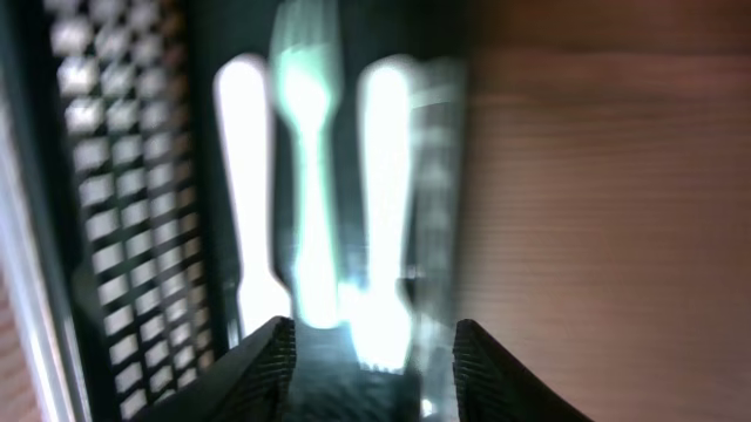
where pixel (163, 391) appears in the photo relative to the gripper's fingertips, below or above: below
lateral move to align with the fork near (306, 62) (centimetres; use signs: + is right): -3.0
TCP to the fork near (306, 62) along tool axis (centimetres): 11.2
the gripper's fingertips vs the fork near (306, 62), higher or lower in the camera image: lower
